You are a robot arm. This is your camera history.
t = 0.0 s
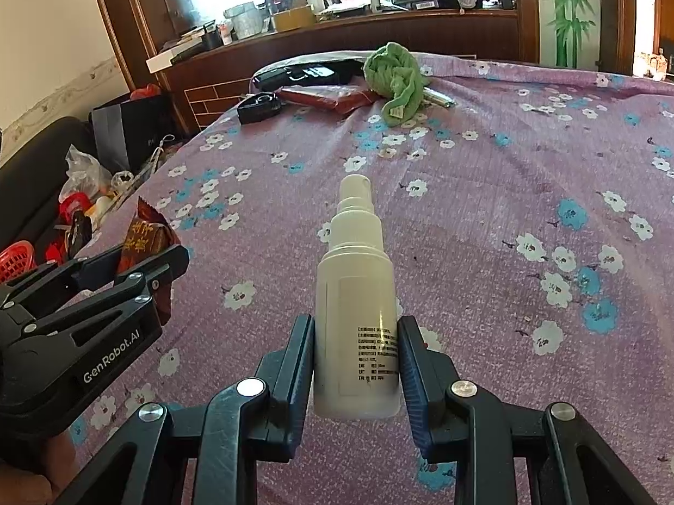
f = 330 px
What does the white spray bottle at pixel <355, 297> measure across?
Approximately 0.028 m
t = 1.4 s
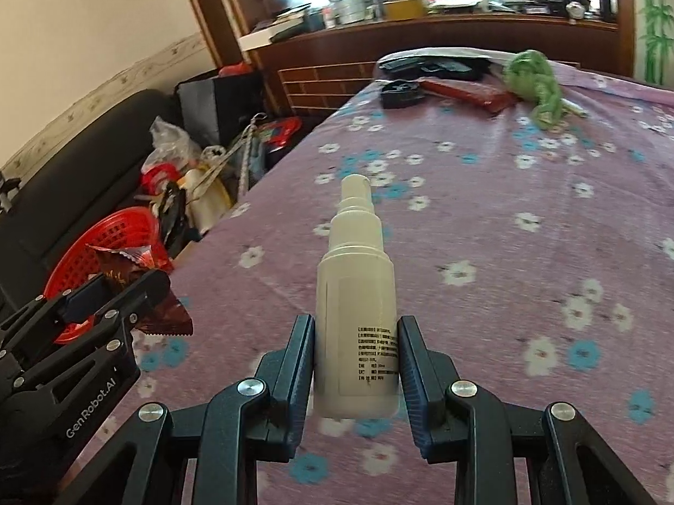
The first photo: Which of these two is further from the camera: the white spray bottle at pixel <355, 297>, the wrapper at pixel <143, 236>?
The wrapper
